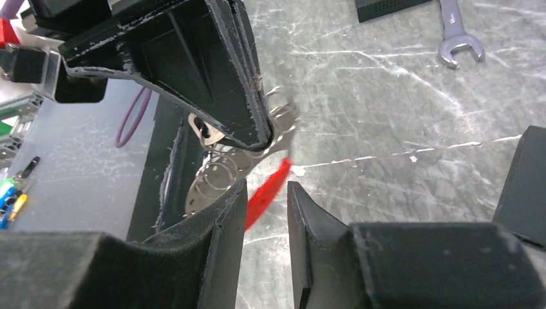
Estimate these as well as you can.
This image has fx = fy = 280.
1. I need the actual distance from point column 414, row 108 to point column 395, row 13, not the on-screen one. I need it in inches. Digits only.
6.5
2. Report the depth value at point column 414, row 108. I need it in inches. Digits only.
12.6
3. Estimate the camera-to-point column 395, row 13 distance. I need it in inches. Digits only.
15.4
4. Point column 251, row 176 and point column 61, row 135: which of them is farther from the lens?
point column 61, row 135
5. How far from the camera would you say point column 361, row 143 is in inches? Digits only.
12.7
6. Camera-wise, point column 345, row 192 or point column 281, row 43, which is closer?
point column 345, row 192
